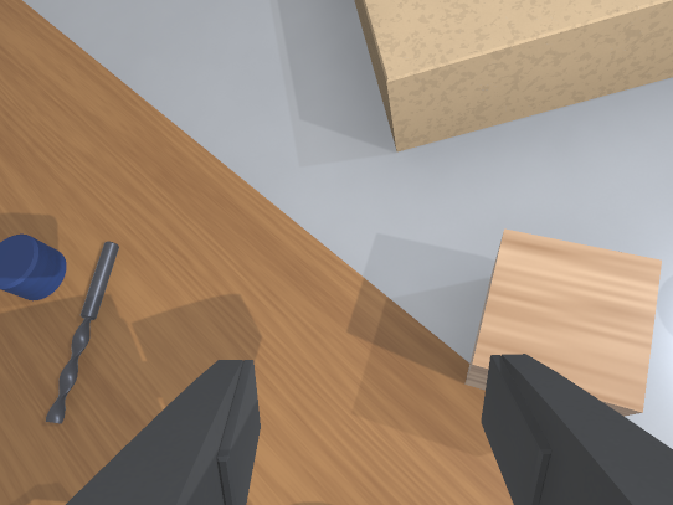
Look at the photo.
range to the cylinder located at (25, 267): 21.8 cm.
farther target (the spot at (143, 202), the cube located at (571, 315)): The spot at (143, 202).
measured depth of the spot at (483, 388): 17.6 cm.
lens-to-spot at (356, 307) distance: 20.1 cm.
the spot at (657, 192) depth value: 19.5 cm.
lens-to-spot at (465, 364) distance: 18.3 cm.
